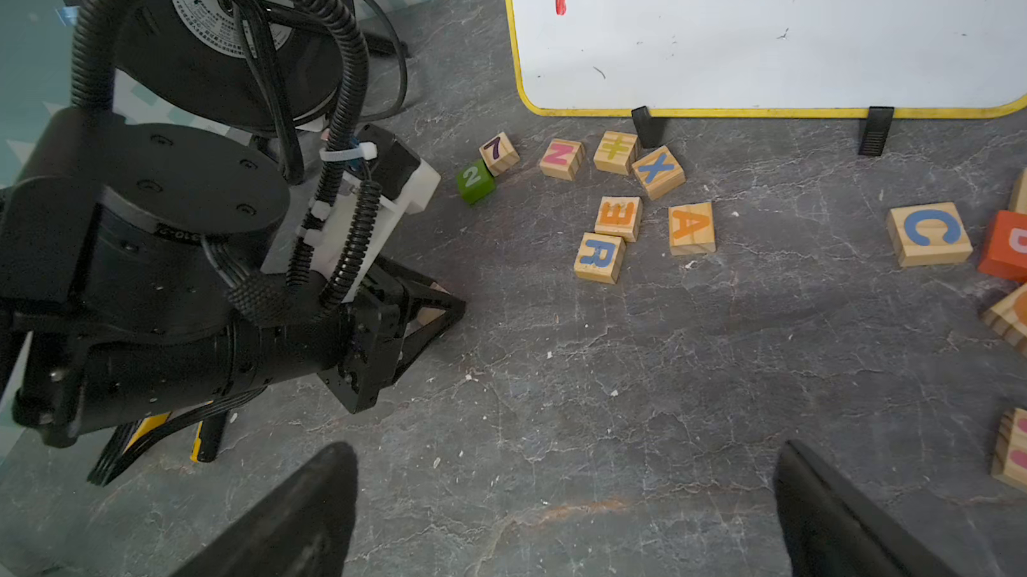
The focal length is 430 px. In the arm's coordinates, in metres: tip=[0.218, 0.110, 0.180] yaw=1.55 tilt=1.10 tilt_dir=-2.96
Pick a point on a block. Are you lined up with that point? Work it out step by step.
Block: pixel (691, 227)
Going straight down, the gripper lands at: (681, 519)
Offset right in the picture ~ 0.032 m
Offset up in the picture ~ 0.157 m
Picture right, in the arm's axes = (cos(yaw), sin(yaw)) = (cos(1.55), sin(1.55)) = (0.021, 1.000)
Picture up, in the arm's axes = (-sin(yaw), cos(yaw)) = (-1.000, 0.021)
Move = offset right * picture right + offset up * picture up = 0.032 * (0.021, 1.000) + 0.157 * (-1.000, 0.021) = (-0.156, 0.035) m
Goal = tip + move = (0.218, 0.110) + (-0.156, 0.035) = (0.062, 0.145) m
Distance to move = sqrt((-0.156)**2 + 0.035**2) = 0.160 m
Lined up (within 0.02 m)? 0.160 >= 0.02, so no
